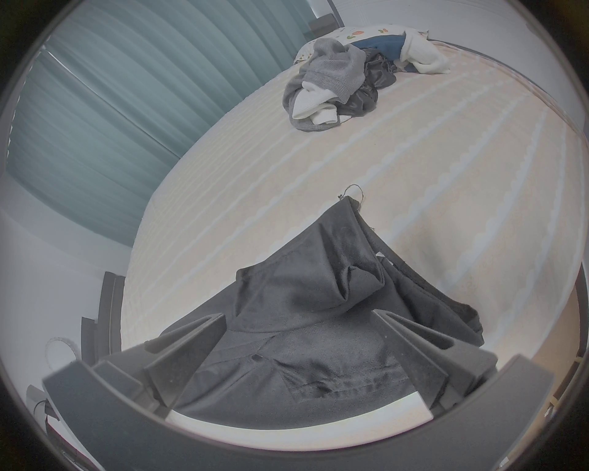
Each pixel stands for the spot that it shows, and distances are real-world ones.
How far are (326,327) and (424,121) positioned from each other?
330 millimetres

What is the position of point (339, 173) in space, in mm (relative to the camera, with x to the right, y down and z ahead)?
(65, -89, 215)

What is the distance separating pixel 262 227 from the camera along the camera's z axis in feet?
0.802

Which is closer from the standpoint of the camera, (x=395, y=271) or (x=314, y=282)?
(x=395, y=271)

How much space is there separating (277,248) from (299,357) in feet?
0.440

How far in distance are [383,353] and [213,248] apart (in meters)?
0.305

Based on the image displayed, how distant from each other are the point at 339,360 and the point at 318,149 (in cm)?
29.8

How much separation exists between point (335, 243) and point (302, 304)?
0.074m

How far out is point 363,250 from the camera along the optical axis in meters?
0.151

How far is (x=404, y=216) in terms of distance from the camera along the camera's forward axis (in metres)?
0.153

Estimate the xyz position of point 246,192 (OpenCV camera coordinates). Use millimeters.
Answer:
(-94, -85, 303)

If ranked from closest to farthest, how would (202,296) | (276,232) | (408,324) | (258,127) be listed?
1. (408,324)
2. (276,232)
3. (202,296)
4. (258,127)

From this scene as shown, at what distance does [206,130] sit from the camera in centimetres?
113.5

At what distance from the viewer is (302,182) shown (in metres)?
0.242

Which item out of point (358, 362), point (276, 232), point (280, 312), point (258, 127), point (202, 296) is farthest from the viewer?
point (258, 127)

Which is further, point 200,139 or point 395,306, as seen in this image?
point 200,139

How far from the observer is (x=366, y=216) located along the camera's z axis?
175 millimetres

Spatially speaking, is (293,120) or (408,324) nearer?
(408,324)

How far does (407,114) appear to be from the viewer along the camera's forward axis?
197 mm

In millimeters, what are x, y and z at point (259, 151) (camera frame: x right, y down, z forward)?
(-83, -200, 350)

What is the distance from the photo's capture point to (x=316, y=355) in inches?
5.15

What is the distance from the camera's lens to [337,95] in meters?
0.205

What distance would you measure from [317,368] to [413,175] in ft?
0.784
